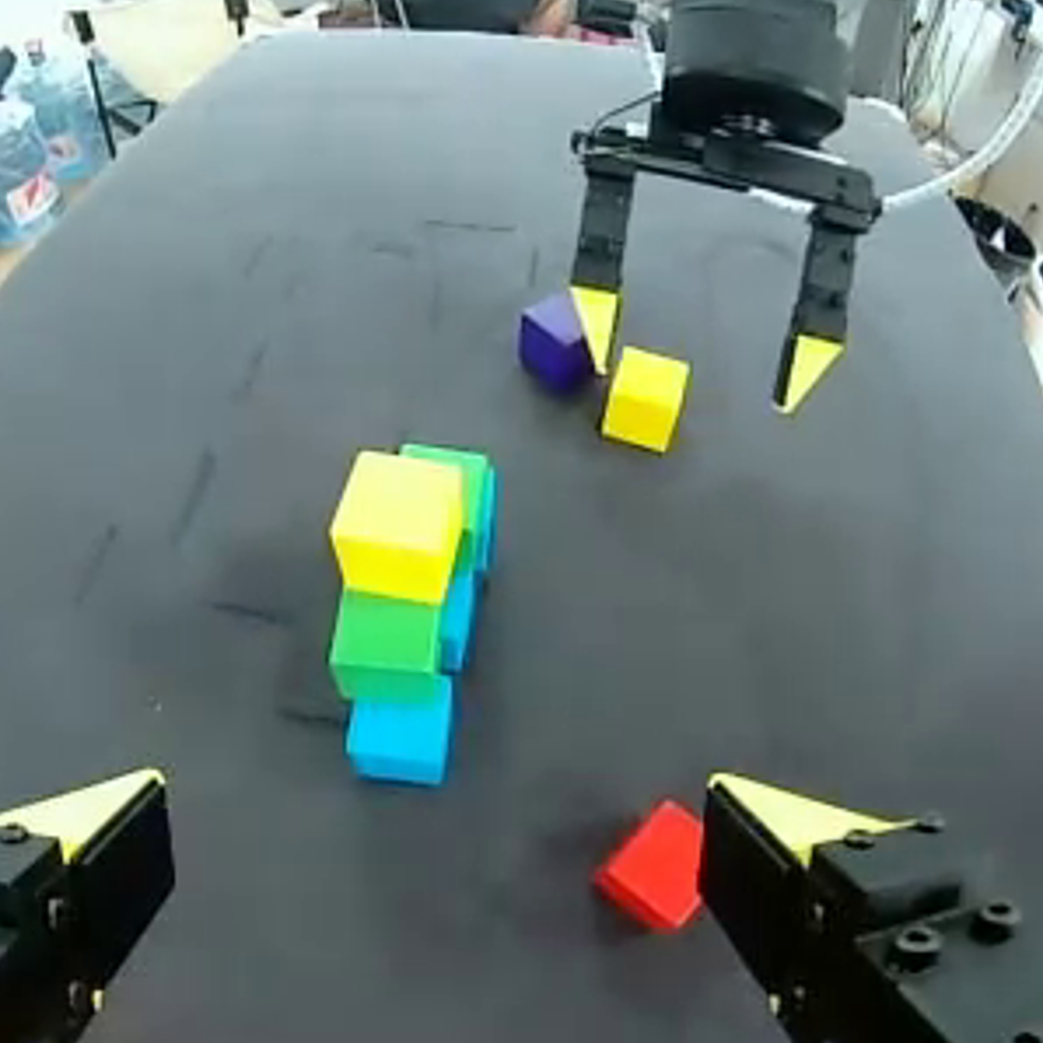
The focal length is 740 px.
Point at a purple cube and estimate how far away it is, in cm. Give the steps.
Pixel: (551, 341)
Endpoints: (538, 307), (569, 388)
Size in the image = sqrt((569 - 538)^2 + (388 - 307)^2) = 87 px
Actual size ≈ 4.1 cm
Depth = focal length * actual size / size in the image = 740 * 4.1 / 87 = 34.9 cm
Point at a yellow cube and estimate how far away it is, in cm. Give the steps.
Pixel: (393, 533)
Endpoints: (385, 597), (408, 458)
Size in the image = sqrt((408 - 385)^2 + (597 - 458)^2) = 141 px
Actual size ≈ 4.0 cm
Depth = focal length * actual size / size in the image = 740 * 4.0 / 141 = 21.0 cm
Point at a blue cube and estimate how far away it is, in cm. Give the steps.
Pixel: (393, 743)
Endpoints: (353, 721), (450, 733)
Size in the image = sqrt((450 - 353)^2 + (733 - 721)^2) = 98 px
Actual size ≈ 3.1 cm
Depth = focal length * actual size / size in the image = 740 * 3.1 / 98 = 23.4 cm
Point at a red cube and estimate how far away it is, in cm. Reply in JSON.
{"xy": [652, 876], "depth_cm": 19.5}
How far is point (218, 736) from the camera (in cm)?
25.4
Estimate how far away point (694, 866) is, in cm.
19.5
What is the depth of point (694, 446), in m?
0.322
